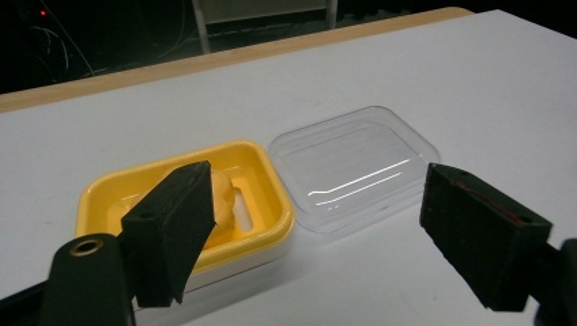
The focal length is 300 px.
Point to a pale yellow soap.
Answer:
(225, 194)

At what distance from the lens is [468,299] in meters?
0.248

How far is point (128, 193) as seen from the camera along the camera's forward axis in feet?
1.022

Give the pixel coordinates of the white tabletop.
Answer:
[441,75]

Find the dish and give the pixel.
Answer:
(256, 188)

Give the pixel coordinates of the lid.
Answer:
[357,166]
